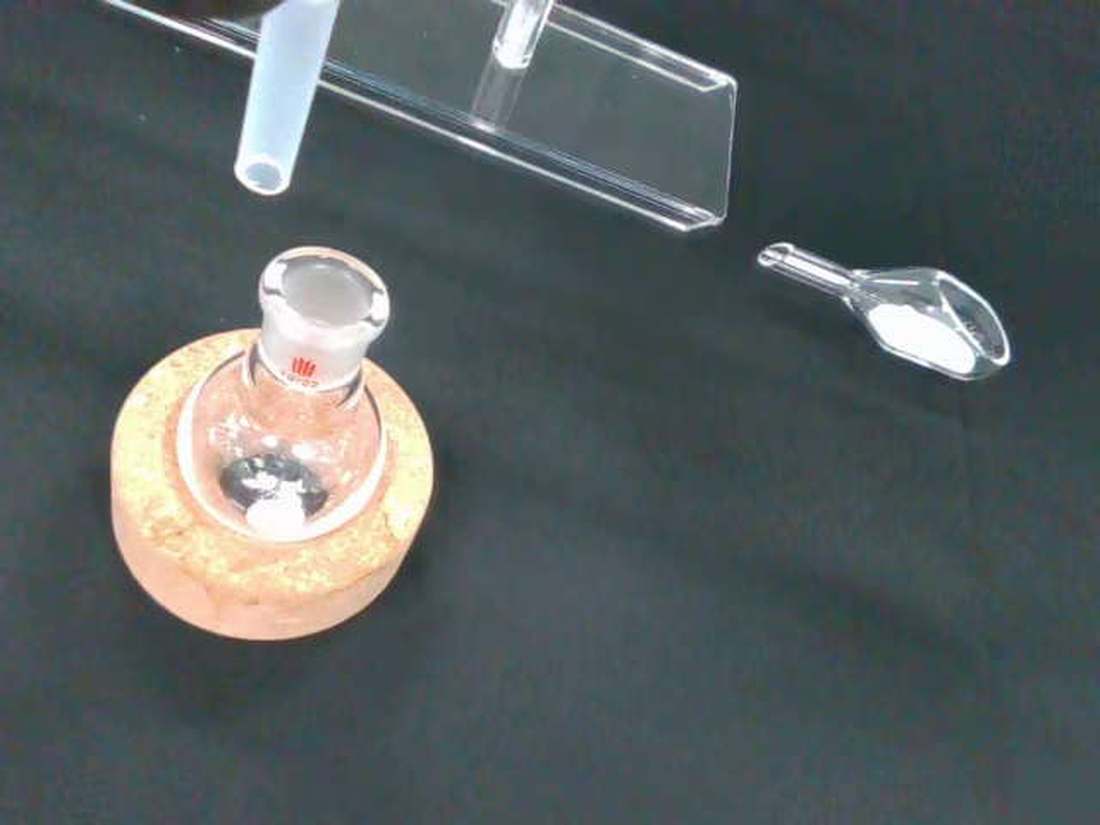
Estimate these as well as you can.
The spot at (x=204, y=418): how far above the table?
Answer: 39mm
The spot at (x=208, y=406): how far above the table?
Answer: 41mm
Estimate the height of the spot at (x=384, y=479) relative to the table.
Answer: 32mm
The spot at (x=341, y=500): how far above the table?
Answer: 36mm
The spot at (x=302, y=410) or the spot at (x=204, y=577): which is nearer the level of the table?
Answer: The spot at (x=204, y=577)
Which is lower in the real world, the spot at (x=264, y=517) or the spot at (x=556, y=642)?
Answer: The spot at (x=556, y=642)
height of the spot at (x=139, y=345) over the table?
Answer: 0mm
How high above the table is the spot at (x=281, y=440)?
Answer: 49mm
